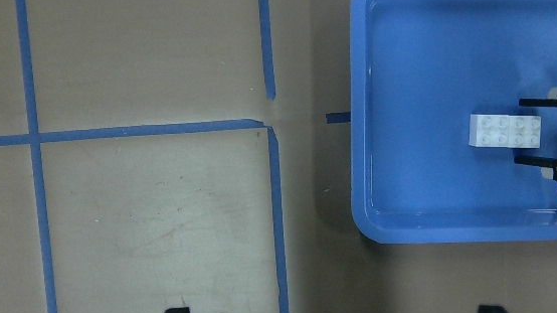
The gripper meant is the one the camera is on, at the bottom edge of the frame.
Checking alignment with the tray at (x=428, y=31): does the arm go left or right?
Right.
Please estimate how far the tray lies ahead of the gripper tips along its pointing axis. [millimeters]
About 330 millimeters.
